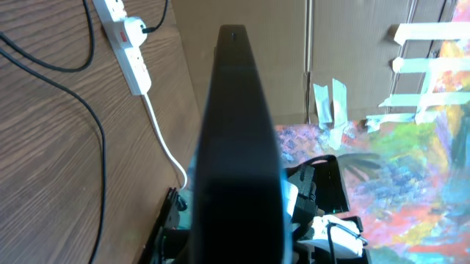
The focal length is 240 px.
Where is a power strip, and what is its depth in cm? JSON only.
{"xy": [120, 25], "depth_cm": 42.1}
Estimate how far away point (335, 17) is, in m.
0.764
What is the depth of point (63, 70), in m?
0.340
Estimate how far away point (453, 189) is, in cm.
112.0
